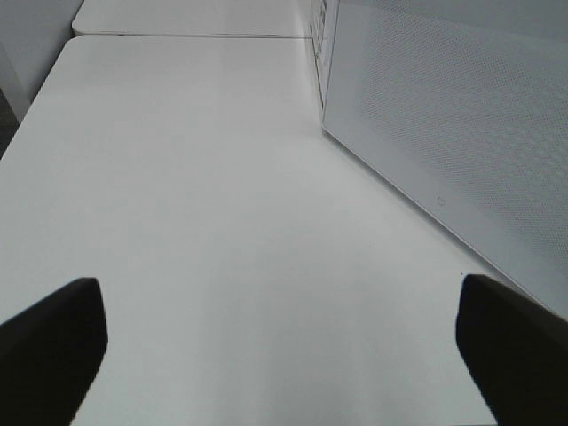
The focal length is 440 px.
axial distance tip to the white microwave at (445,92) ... 0.26 m
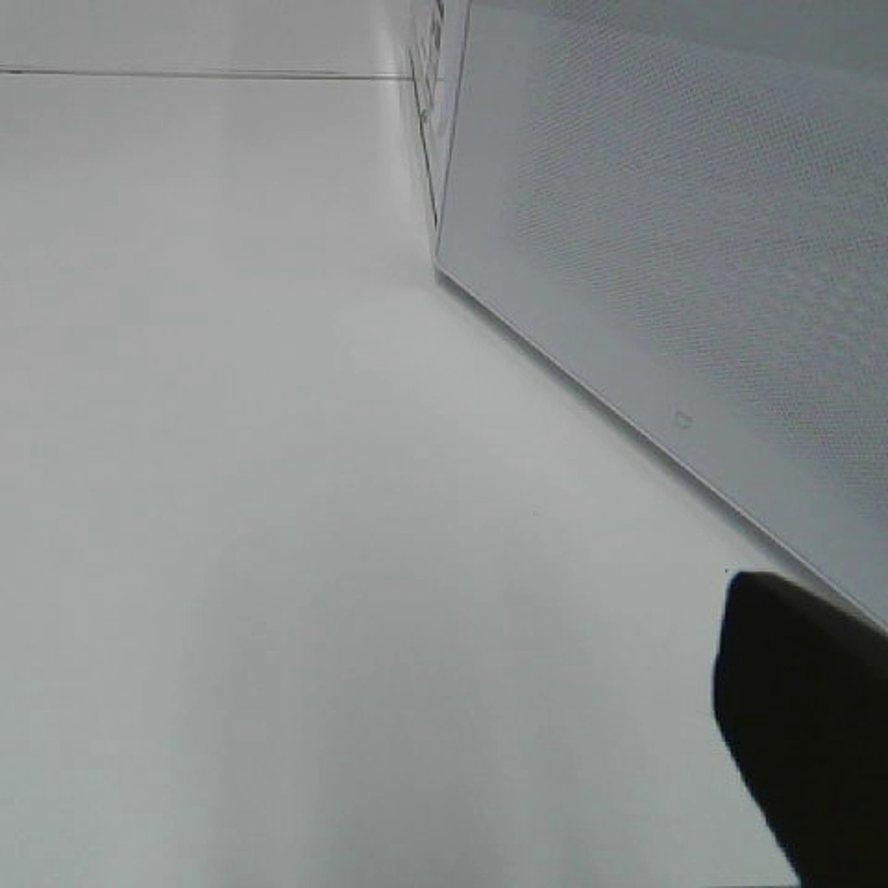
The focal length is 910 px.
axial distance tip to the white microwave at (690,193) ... 0.26 m
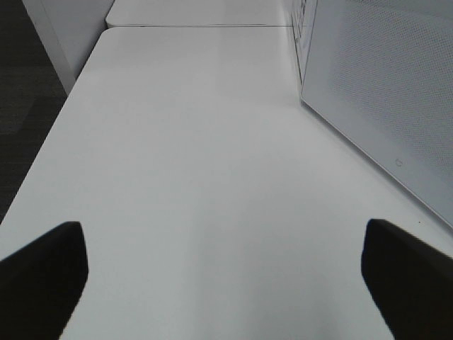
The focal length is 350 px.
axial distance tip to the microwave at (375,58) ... 0.28 m
